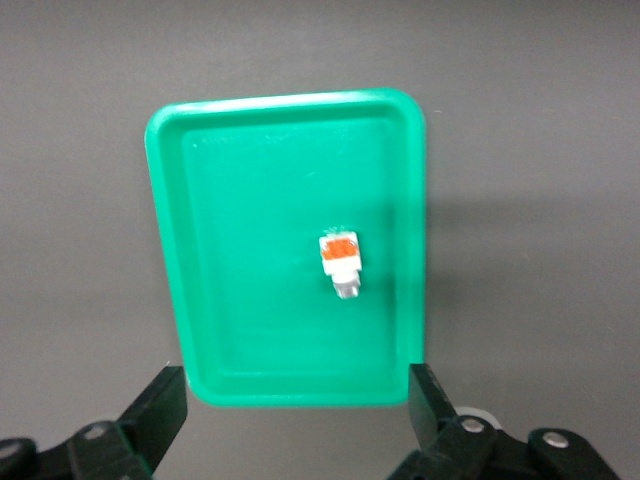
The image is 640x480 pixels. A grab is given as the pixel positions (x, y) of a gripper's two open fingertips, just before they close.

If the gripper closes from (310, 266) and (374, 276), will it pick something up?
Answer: Yes

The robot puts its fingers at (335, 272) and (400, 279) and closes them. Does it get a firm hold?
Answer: No

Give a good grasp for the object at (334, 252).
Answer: [[316, 266], [370, 258]]

